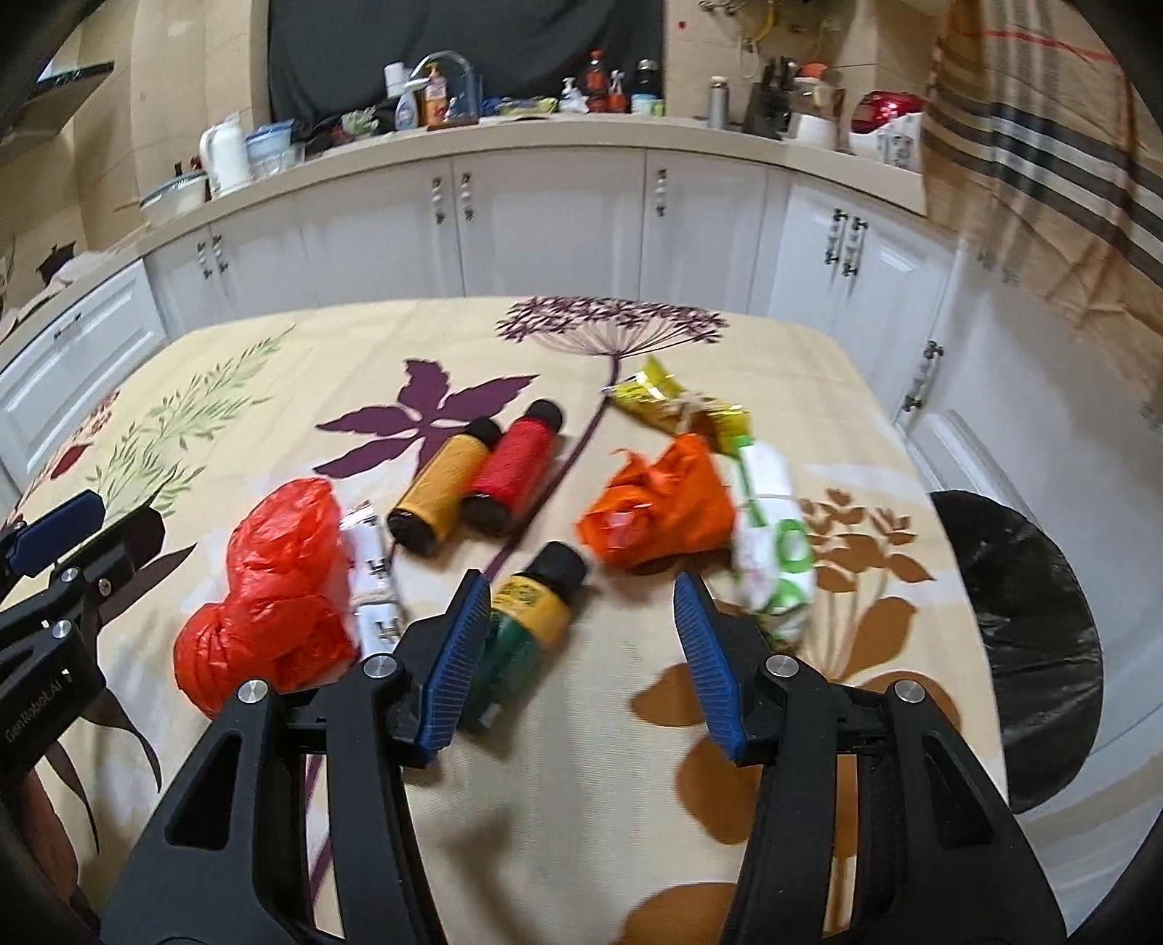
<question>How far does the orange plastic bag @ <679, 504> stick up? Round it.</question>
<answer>4 cm</answer>
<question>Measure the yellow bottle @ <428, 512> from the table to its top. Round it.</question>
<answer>2 cm</answer>
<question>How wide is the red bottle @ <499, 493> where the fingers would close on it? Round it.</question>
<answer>2 cm</answer>
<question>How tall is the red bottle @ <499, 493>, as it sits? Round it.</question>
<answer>2 cm</answer>
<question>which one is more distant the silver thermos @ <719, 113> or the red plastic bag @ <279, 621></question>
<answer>the silver thermos</answer>
